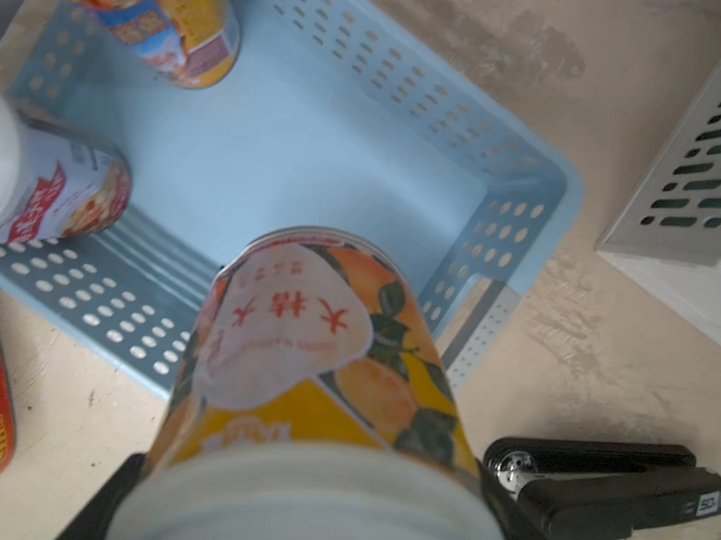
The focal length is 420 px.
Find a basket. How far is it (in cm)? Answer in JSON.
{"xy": [345, 133], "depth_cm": 29.1}
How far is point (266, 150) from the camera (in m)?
0.29
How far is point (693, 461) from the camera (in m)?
0.31
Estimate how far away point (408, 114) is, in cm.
27.6
